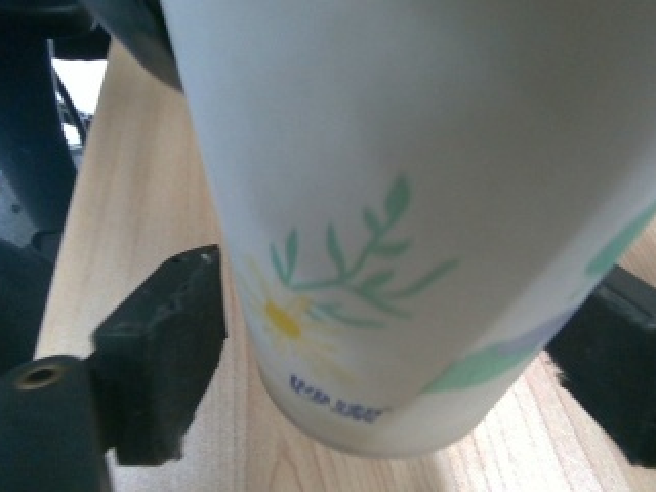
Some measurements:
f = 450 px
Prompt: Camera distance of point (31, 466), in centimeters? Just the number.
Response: 5.0

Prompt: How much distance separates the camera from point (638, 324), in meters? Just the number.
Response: 0.064

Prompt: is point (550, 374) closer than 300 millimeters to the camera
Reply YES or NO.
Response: YES

